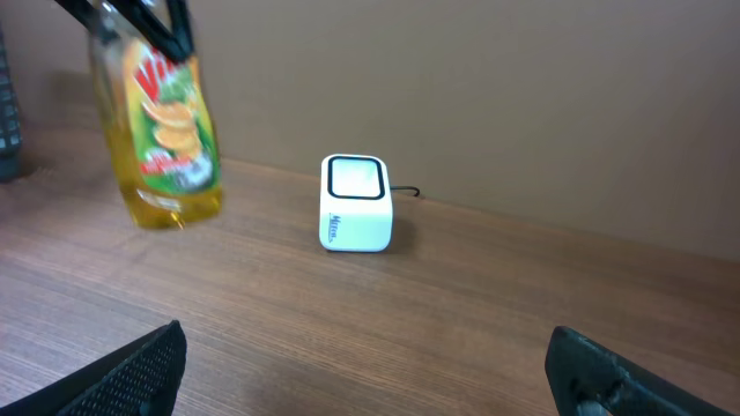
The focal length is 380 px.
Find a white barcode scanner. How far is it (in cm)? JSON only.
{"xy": [355, 221], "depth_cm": 45.4}
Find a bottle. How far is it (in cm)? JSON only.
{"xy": [157, 125], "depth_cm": 20.5}
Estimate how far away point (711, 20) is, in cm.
44.0
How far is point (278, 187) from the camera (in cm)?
62.7
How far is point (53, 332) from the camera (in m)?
0.32
